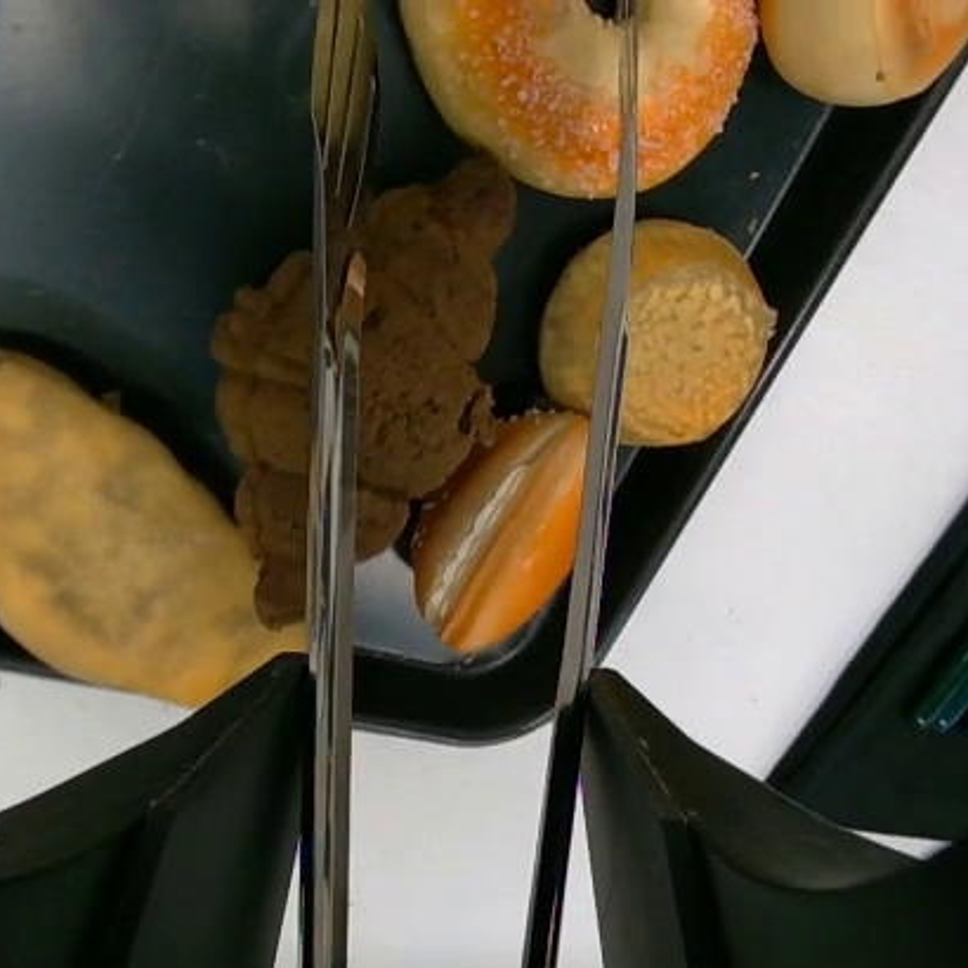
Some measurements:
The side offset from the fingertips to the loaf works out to 9.3cm to the left.
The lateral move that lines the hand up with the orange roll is 1.2cm to the right.
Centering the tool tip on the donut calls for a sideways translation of 2.1cm to the right.
